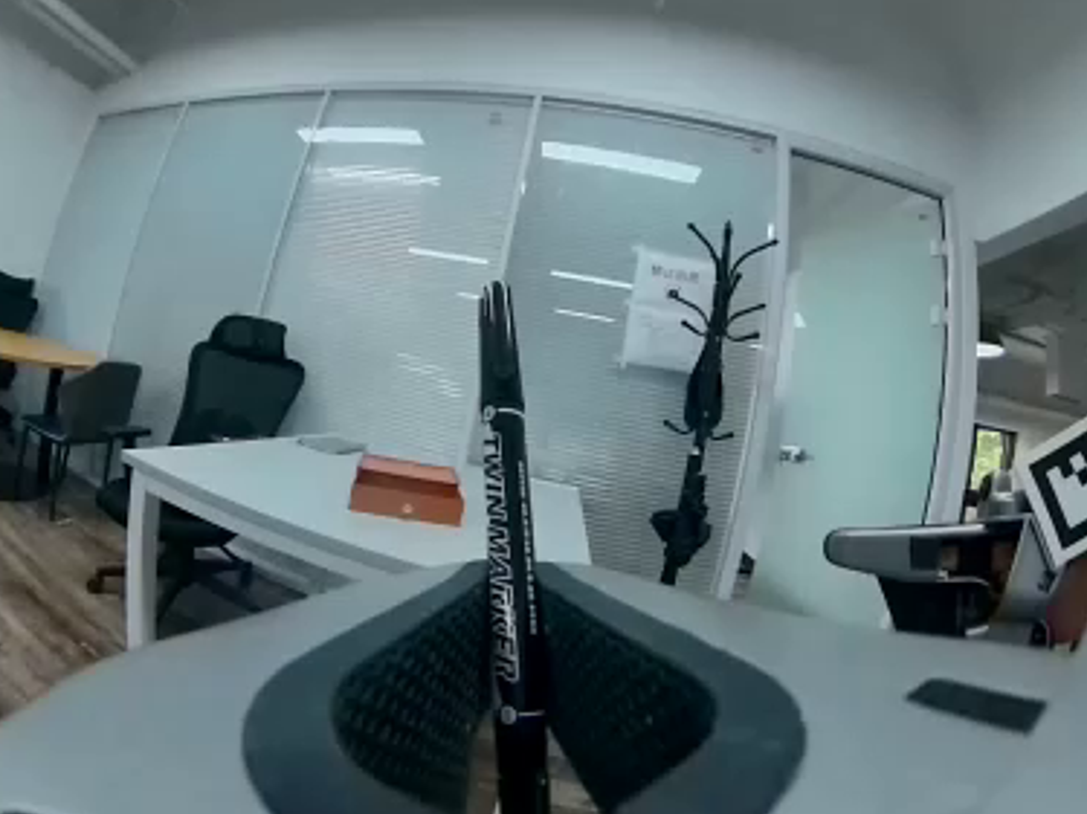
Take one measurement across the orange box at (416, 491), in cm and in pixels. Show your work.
Actual size ≈ 25.4 cm
Opposite edges: (355, 481), (461, 499)
Size in the image = √((461 − 355)² + (499 − 481)²) = 108 px
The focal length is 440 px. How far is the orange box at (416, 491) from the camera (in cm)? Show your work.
Depth = focal length × actual size ÷ size in the image = 440 × 25.4 ÷ 108 = 103.5 cm
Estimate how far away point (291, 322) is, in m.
1.891
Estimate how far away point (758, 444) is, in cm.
158.1
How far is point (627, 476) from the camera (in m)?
1.634
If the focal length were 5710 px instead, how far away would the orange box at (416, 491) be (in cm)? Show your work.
Depth = focal length × actual size ÷ size in the image = 5710 × 25.4 ÷ 108 = 1342.9 cm
